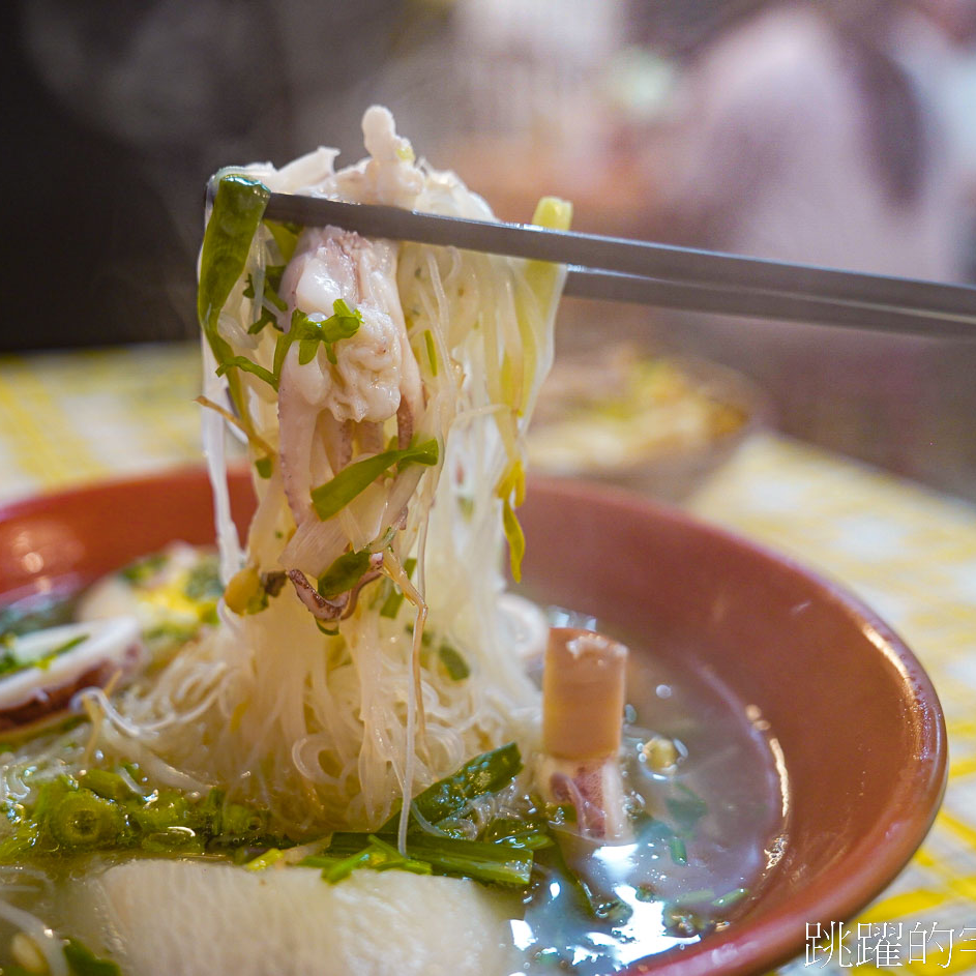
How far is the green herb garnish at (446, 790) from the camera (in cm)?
17.5
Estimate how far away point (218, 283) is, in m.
0.15
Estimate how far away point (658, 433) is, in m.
0.34
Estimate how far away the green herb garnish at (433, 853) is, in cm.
15.8
